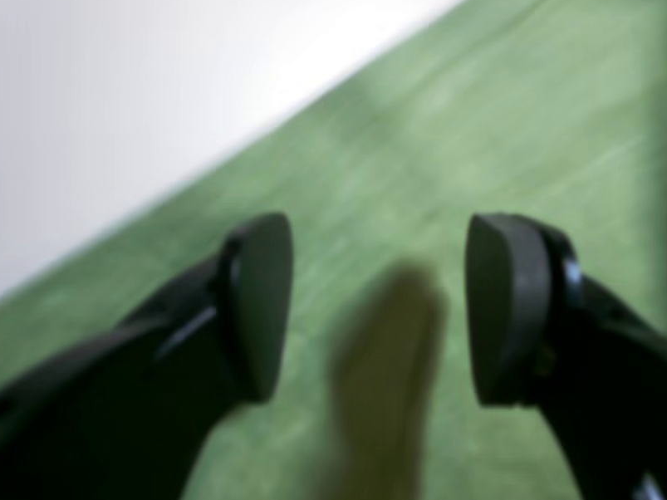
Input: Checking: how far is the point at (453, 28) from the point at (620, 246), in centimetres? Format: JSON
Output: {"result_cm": 10.5}
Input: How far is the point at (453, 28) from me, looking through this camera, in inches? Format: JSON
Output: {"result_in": 6.2}
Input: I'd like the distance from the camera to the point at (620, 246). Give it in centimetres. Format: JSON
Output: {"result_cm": 16.8}
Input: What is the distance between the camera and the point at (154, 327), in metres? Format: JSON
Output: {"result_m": 0.073}
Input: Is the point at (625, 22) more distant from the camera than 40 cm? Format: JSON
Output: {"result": false}
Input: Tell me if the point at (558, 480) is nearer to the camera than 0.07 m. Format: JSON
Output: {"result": false}
